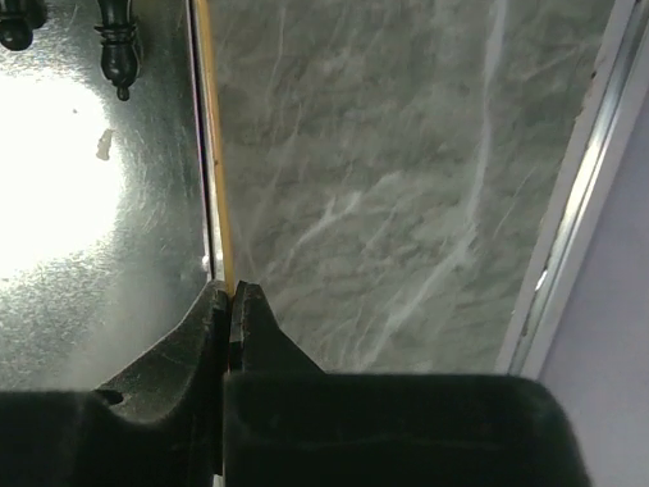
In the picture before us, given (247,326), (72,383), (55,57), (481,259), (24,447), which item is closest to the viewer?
(24,447)

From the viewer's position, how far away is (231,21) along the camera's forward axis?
14.8 cm

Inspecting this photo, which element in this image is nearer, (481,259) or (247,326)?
(247,326)

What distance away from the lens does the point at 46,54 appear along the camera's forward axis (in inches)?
5.37

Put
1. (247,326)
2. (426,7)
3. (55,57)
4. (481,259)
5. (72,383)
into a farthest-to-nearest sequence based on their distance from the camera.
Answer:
(481,259)
(72,383)
(426,7)
(55,57)
(247,326)

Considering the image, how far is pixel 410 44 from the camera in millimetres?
167

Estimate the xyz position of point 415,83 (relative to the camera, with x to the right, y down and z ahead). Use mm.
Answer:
(27, -49, 174)

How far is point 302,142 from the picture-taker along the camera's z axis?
0.173 m

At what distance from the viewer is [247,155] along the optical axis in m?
0.169

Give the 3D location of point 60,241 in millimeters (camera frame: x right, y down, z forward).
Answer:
(-83, -1, 165)

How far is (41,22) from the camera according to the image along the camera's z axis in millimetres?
132

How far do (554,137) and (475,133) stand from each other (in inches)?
1.21

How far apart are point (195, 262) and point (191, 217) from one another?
1.7 centimetres

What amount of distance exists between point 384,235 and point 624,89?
0.102 m

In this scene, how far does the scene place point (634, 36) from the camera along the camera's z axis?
0.662 ft

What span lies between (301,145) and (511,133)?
7.3 centimetres

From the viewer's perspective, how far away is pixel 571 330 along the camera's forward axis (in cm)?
28.4

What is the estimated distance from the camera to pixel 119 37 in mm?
134

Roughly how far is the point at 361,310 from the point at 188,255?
0.235 ft

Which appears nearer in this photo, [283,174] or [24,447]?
[24,447]

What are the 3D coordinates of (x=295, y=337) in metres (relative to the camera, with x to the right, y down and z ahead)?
(-0.012, 0.036, 0.213)

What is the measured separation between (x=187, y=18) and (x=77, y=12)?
28mm
